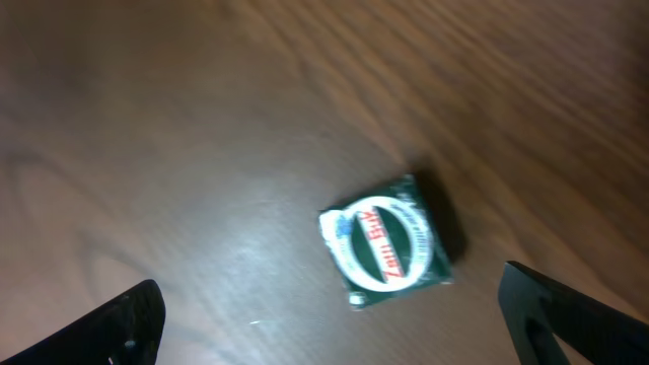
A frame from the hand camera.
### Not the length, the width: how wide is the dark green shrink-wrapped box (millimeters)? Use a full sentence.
The dark green shrink-wrapped box measures 60 mm across.

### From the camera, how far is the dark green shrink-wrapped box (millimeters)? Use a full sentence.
The dark green shrink-wrapped box appears at a camera distance of 191 mm.

